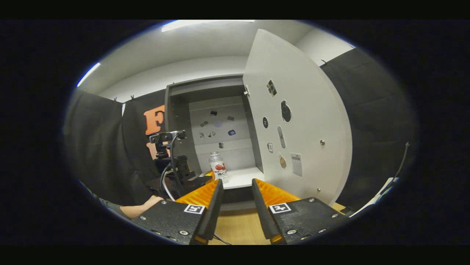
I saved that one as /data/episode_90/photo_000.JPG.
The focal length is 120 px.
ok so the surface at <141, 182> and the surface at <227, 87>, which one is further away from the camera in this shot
I'd go with the surface at <141, 182>.
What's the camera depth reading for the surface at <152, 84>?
Somewhere near 123.2 cm.
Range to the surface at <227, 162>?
86.6 cm, roughly.
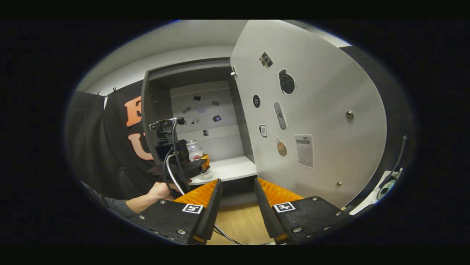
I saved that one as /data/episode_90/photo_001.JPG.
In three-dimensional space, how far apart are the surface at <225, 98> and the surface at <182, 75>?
My estimate is 37.8 cm.
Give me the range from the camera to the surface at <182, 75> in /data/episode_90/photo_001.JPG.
It's roughly 46.0 cm from the lens.
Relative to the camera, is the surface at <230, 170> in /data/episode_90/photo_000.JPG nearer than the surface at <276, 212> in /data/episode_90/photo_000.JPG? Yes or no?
No.
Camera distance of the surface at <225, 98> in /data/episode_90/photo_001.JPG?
The depth is 78.6 cm.
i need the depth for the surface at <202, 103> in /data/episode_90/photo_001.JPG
Close to 74.2 cm.
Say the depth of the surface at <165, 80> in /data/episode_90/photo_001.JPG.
Estimated at 44.7 cm.
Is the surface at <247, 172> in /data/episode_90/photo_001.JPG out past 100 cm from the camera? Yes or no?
No.
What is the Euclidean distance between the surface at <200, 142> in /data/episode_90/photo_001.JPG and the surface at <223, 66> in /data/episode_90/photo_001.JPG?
That's roughly 55.7 cm.
